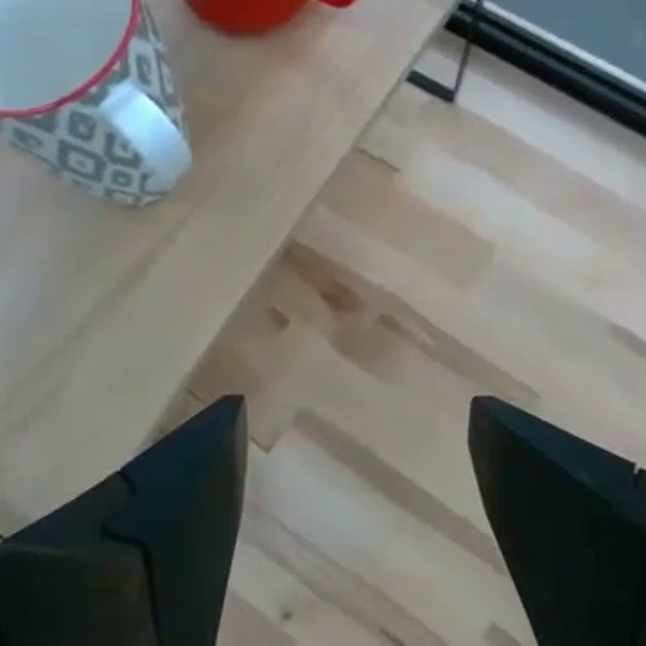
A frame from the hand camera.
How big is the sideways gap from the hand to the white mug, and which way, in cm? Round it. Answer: 11 cm left
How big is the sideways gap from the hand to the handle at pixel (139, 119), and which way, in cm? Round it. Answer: 8 cm left
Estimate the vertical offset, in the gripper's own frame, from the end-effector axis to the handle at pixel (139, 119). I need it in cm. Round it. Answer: 5 cm up
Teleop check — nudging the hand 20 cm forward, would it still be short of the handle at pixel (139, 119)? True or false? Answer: false
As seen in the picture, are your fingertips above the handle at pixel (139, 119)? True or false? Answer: false
